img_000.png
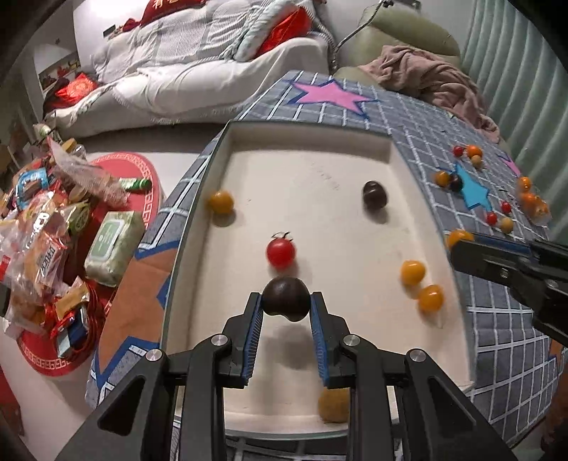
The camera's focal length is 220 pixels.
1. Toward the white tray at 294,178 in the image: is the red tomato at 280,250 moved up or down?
up
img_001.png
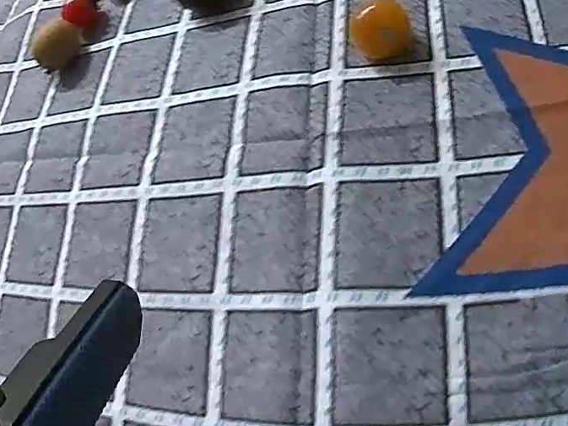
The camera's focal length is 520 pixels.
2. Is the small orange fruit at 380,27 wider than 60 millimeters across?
No.
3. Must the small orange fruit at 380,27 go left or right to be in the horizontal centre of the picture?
left
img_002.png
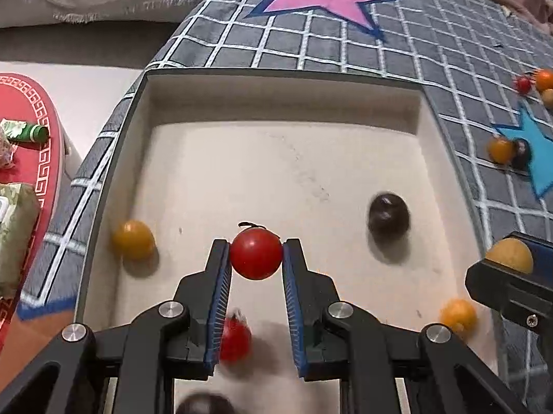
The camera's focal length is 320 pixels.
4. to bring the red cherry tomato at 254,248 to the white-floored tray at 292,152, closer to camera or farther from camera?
farther
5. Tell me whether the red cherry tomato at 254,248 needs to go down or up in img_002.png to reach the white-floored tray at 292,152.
up
